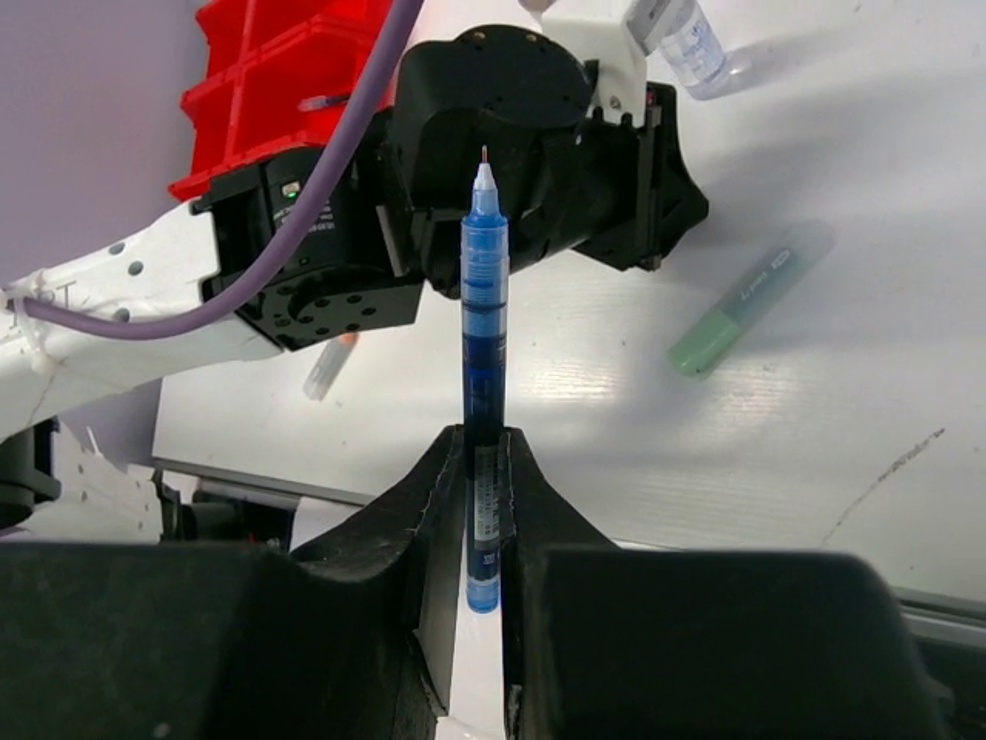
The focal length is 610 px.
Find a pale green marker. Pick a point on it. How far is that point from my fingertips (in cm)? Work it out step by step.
Where the fingertips would meet: pixel (482, 443), depth ~ 14.9 cm
Pale green marker: pixel (740, 316), depth ~ 37.4 cm
Ahead = object depth - fingertip depth = 37.4 - 14.9 = 22.5 cm
Right of the fingertips ~ 15.1 cm
Down from the fingertips ~ -4.9 cm
Total distance = sqrt(ahead**2 + right**2 + down**2) = sqrt(22.5**2 + 15.1**2 + (-4.9)**2) = 27.5 cm
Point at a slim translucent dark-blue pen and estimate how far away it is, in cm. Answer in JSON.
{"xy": [484, 355], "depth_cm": 13.0}
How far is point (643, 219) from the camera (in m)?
0.322
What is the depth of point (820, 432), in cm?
34.8
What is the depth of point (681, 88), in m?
0.432
